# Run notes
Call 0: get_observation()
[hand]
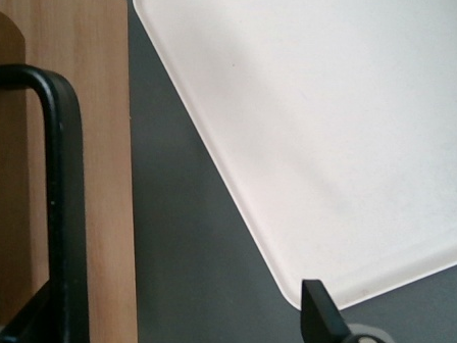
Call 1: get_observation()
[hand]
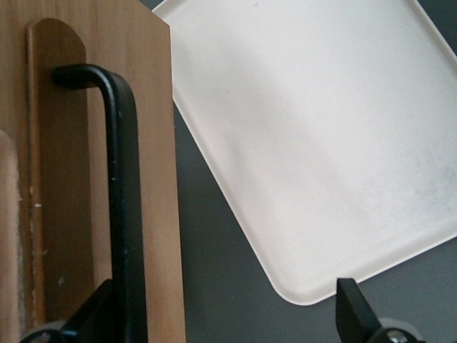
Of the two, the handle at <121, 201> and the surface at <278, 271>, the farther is the surface at <278, 271>.
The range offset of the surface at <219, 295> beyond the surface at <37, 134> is 27.1 centimeters.
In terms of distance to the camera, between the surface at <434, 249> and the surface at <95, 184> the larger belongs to the surface at <434, 249>.
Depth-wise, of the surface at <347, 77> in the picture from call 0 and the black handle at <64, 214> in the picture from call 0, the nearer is the black handle at <64, 214> in the picture from call 0.
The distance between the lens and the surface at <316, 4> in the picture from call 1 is 36.7 centimeters.
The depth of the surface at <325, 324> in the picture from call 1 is 37.1 centimeters.
